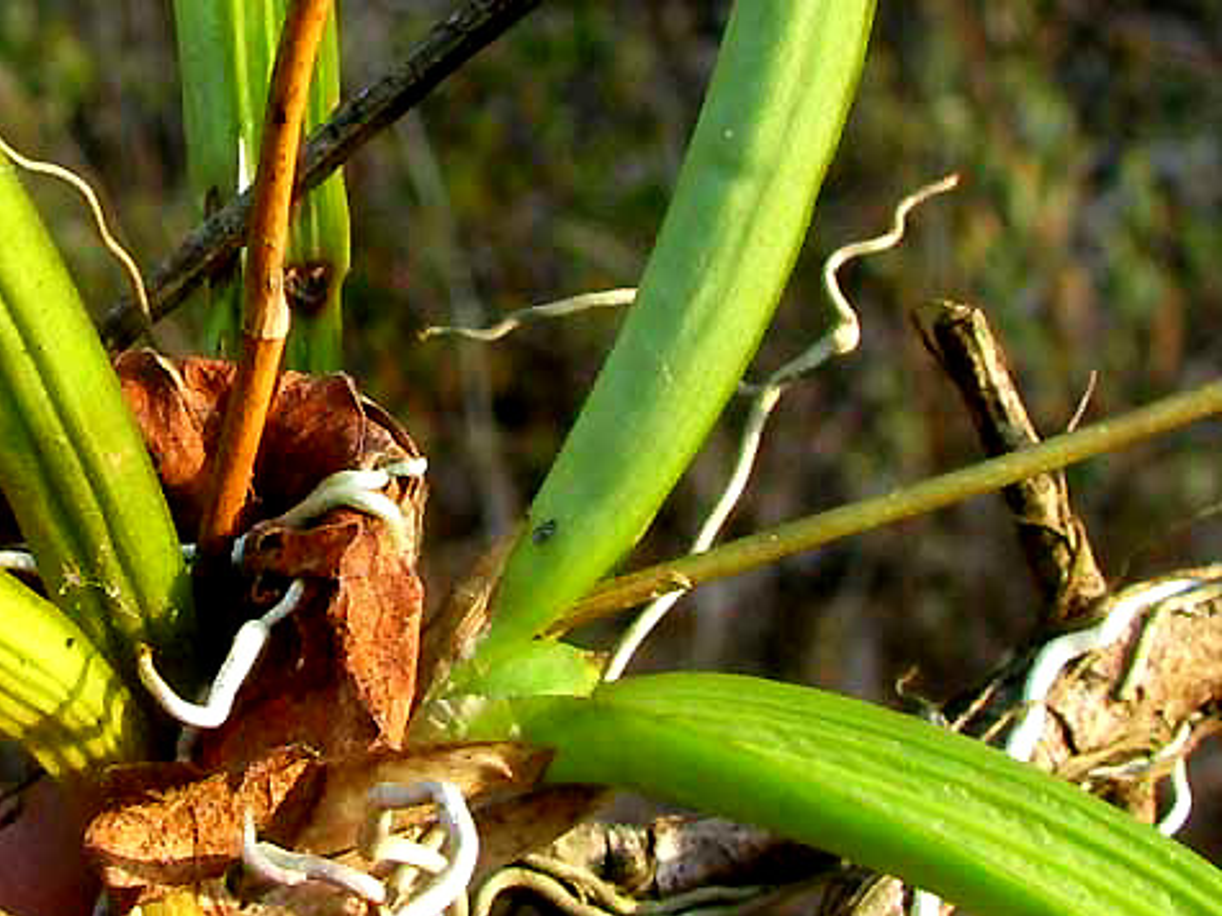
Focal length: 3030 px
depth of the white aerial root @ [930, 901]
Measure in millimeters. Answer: 148 mm
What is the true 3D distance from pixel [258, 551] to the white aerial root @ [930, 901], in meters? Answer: 0.038 m
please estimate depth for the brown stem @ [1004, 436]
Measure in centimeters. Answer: 15.2 cm
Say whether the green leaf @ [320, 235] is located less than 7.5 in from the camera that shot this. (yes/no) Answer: yes
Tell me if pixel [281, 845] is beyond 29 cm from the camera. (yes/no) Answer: no
